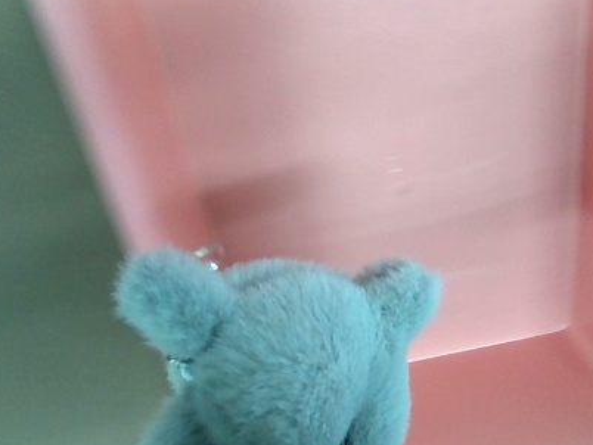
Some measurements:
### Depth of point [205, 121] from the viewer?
About 11.9 in

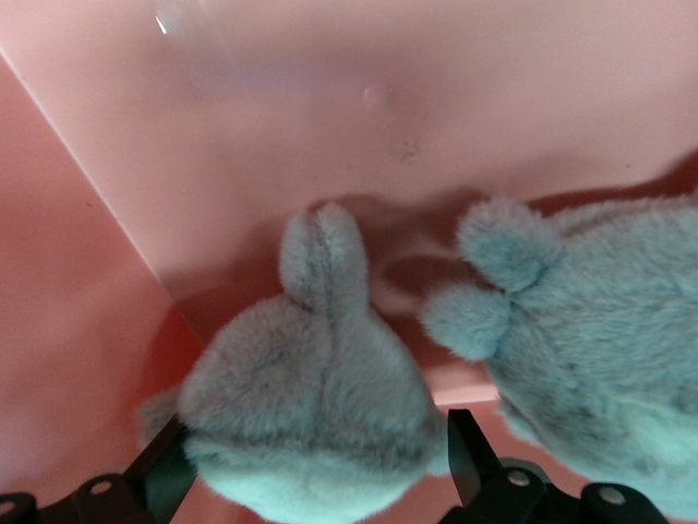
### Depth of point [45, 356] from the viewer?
About 5.2 in

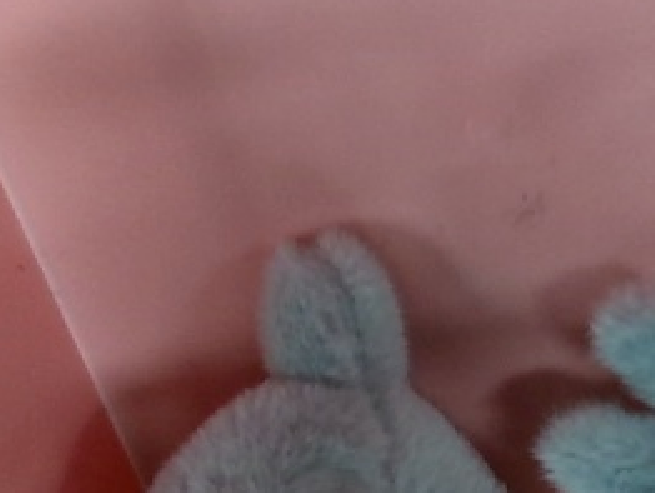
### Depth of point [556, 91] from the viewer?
About 7.5 in

